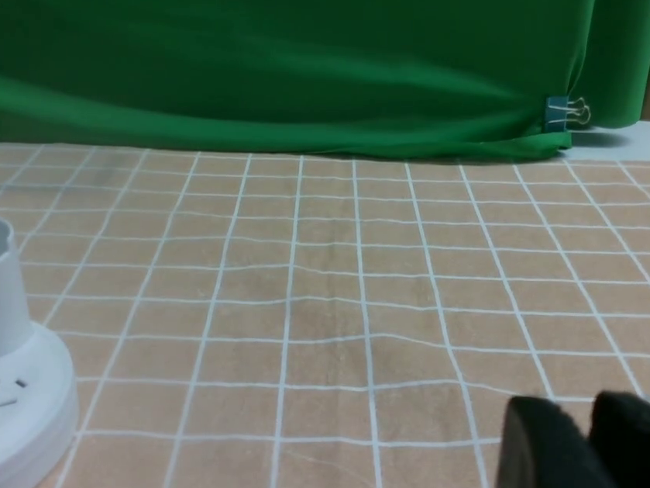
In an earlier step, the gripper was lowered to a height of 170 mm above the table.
Judging from the image, how far is point [189, 275] from point [345, 74] in cm? Round it.
Answer: 24
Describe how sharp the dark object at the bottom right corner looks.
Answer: Blurry and out of focus
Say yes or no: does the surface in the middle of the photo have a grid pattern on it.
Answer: Yes, it has a grid
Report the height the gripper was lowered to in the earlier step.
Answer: The gripper was lowered to 170 mm above the table.
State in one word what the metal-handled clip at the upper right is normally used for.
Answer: Clamping
What's the distance from my viewpoint to the light coffee tablecloth seen at [348, 296] in cm? Round it.
Answer: 44
